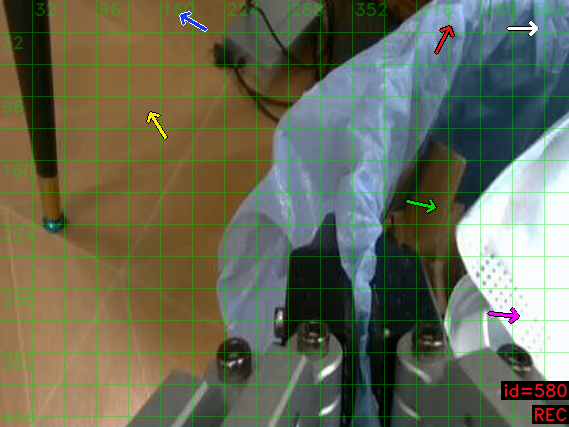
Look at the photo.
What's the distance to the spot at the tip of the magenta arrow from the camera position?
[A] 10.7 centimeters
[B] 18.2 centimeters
A
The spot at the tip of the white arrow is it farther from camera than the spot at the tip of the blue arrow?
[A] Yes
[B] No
B
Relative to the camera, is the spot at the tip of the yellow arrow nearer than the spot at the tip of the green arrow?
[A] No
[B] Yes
A
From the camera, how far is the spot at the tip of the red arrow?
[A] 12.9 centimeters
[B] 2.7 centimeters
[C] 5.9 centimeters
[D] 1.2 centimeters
A
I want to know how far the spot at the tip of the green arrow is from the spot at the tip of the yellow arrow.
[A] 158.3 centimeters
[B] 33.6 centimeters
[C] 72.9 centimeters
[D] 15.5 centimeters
C
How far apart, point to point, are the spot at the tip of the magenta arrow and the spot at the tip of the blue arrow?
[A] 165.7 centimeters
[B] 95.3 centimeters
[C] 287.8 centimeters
B
